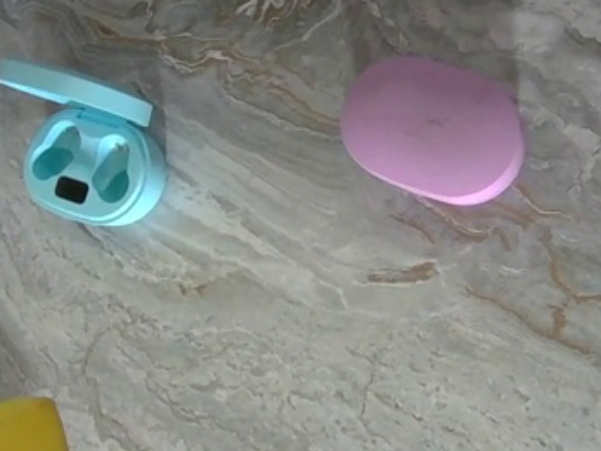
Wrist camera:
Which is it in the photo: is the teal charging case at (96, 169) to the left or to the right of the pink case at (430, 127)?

left

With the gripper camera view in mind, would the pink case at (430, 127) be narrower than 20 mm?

No.

